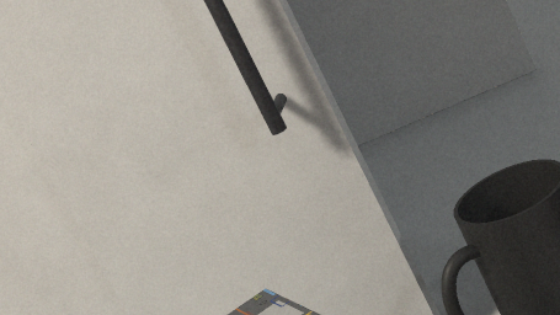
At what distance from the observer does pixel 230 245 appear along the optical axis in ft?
3.82

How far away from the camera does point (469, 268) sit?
127.7 centimetres

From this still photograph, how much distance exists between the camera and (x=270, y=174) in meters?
1.14

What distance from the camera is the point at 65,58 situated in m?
1.12

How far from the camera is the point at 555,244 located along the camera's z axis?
106.8cm
